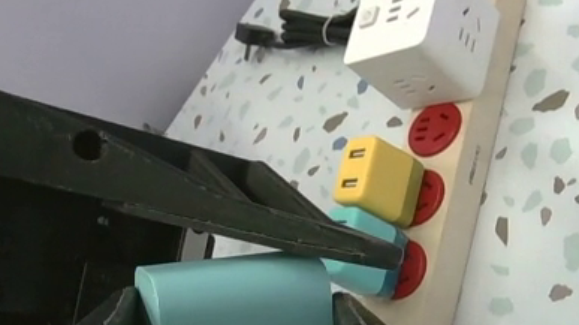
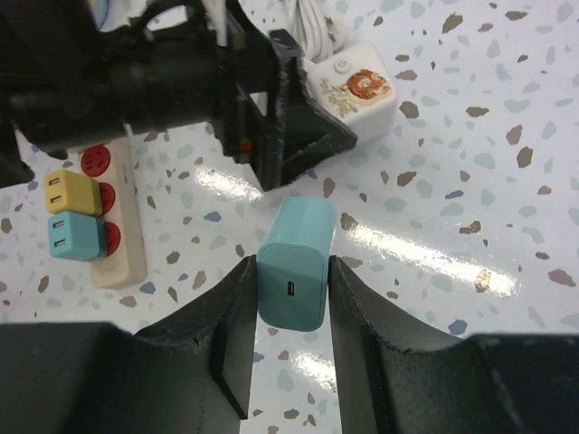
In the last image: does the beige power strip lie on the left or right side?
left

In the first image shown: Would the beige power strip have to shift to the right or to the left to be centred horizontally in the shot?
left

